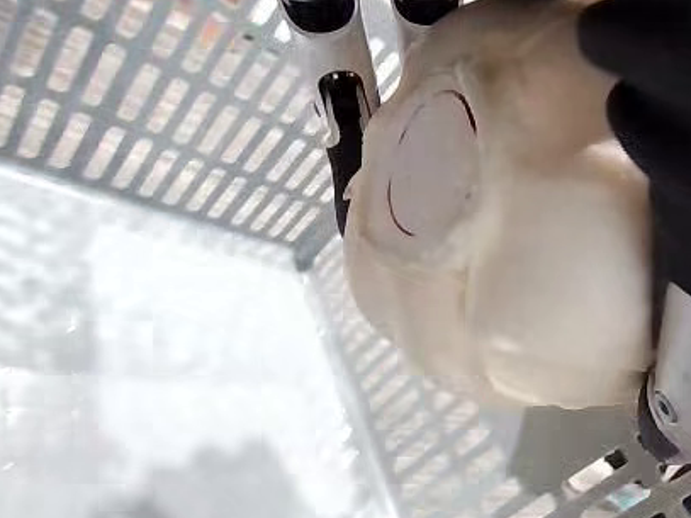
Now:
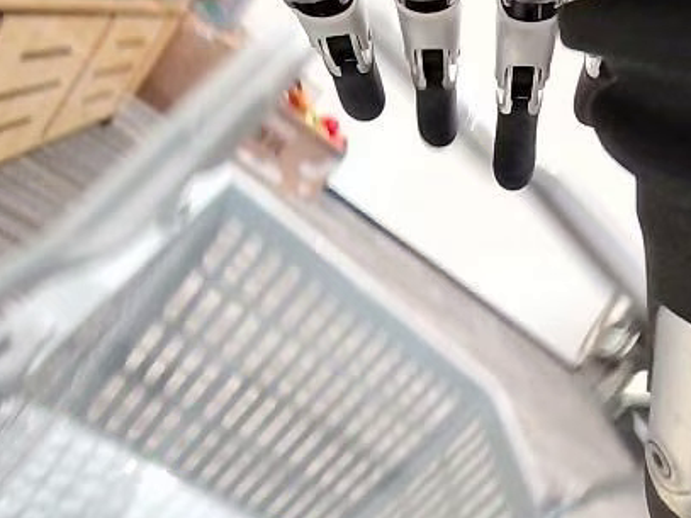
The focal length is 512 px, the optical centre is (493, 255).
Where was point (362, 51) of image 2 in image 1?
moved
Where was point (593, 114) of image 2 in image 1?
on the gripper
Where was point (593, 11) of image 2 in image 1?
on the gripper
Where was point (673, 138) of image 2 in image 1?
on the gripper
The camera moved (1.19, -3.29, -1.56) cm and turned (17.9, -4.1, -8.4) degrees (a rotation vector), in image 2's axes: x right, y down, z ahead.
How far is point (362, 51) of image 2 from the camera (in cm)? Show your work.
Same point in image 1: it moved, so can't triangulate
Estimated depth ~ 15.1 cm
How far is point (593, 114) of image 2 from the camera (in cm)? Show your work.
Same point in image 1: it moves with the camera, so can't triangulate
Estimated depth ~ 7.7 cm
